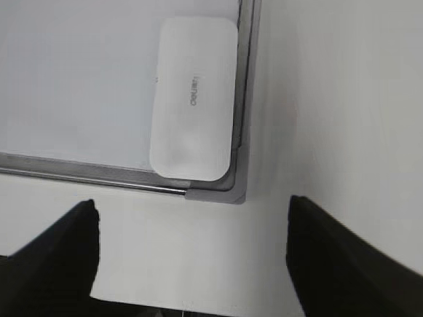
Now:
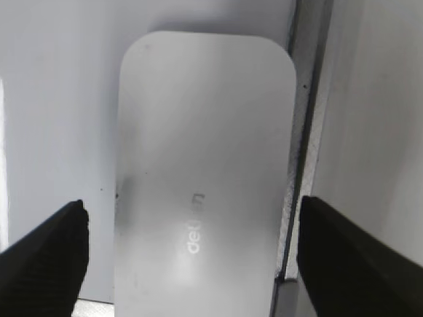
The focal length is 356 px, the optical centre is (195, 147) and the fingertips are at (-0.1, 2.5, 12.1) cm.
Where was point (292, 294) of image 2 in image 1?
[244, 151]
